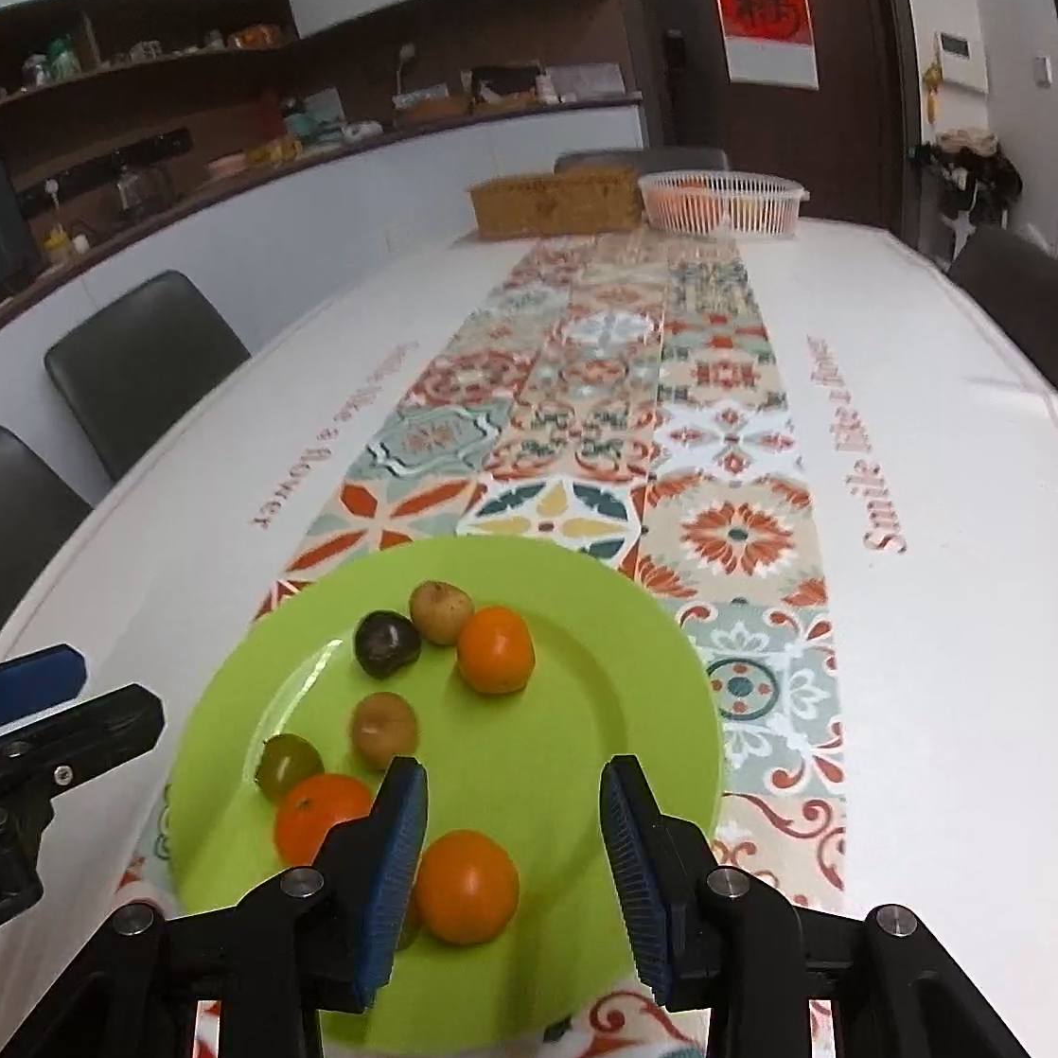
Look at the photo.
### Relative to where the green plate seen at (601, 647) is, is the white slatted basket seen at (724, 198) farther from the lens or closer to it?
farther

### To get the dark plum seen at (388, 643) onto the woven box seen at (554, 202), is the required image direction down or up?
up

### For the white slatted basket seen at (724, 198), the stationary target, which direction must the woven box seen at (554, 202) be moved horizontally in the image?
right

